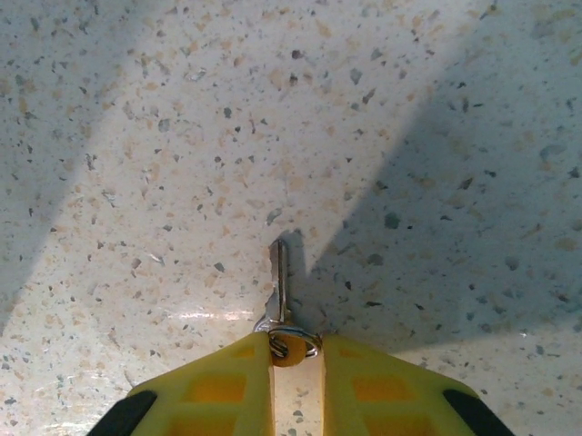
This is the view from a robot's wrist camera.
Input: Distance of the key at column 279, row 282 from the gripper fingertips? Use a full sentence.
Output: Measured at the fingertips, my distance to the key at column 279, row 282 is 1.9 centimetres.
